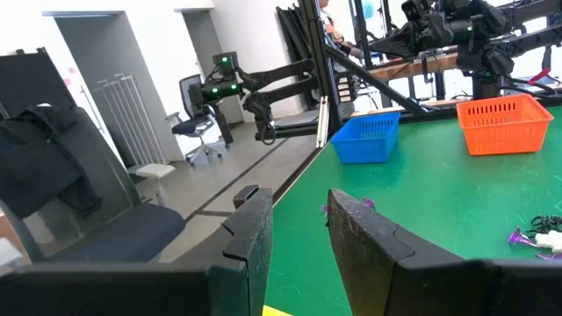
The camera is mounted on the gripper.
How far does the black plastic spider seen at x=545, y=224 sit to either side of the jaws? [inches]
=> About 10.3 in right.
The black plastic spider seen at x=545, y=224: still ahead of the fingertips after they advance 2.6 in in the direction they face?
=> yes
